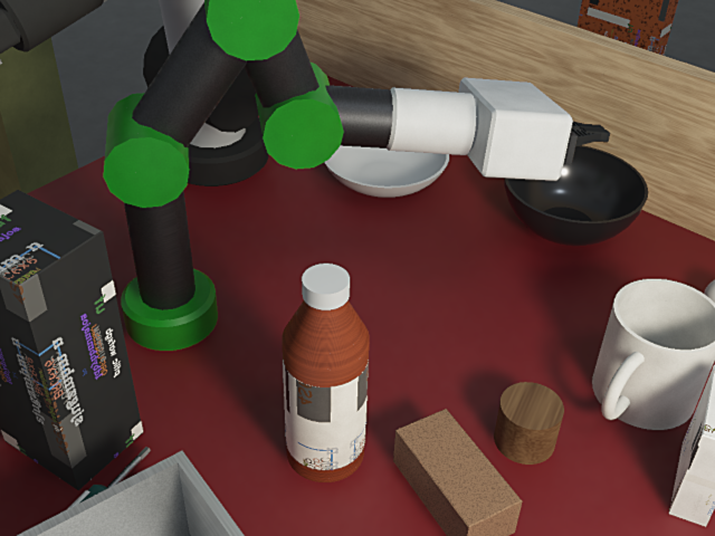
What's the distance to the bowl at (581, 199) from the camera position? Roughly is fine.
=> 91 centimeters
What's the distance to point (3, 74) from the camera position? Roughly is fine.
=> 151 centimeters
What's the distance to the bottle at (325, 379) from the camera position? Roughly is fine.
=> 57 centimeters
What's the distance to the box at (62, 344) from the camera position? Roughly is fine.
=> 56 centimeters
